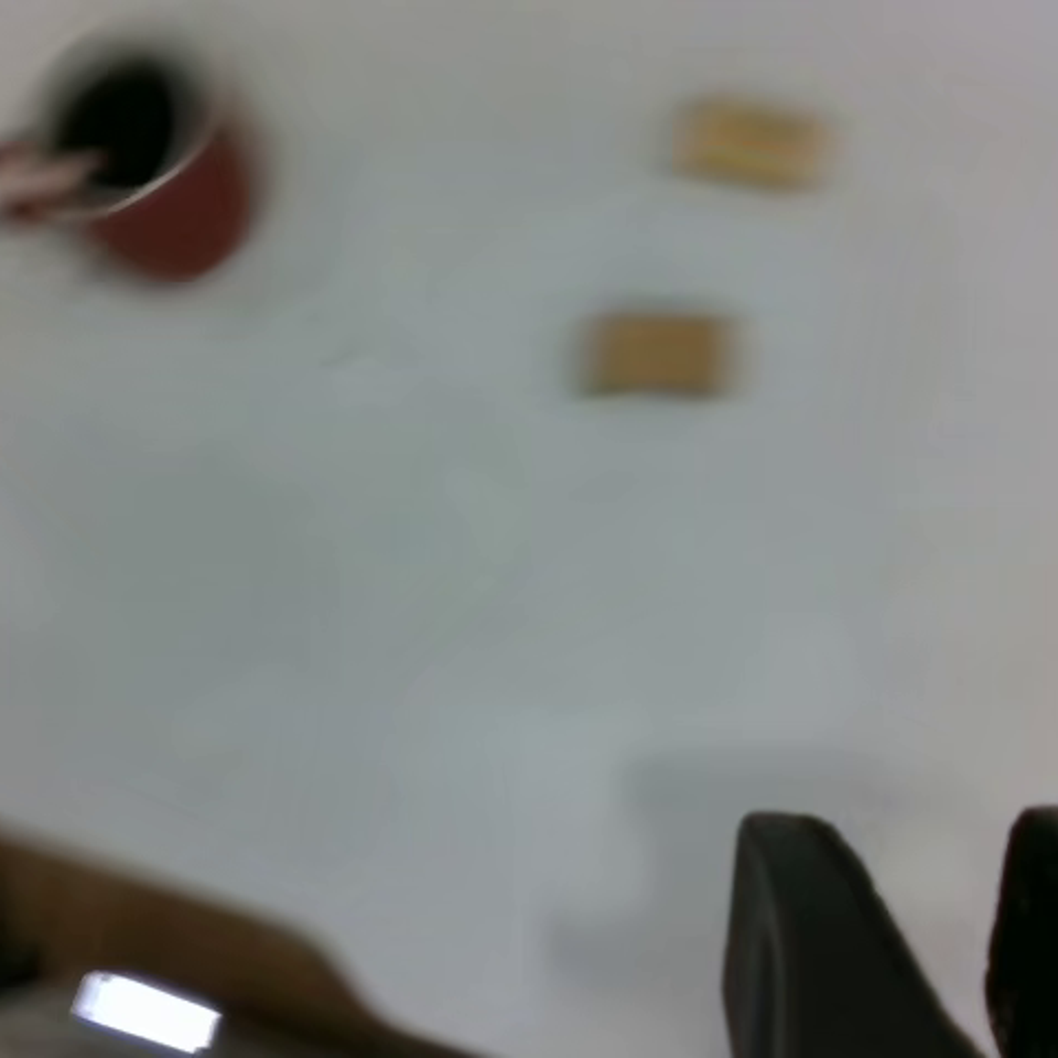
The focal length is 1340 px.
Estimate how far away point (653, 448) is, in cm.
62.3
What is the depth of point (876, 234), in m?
0.626
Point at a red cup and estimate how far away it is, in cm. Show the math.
Location: (173, 221)
Opposite edges: (38, 111), (254, 202)
Apparent size = sqrt((254 - 38)**2 + (202 - 111)**2) = 234 px
True size ~ 11.0 cm
Distance from the camera = focal length * true size / apparent size = 1340 * 11.0 / 234 = 63.0 cm
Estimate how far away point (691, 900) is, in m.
0.584
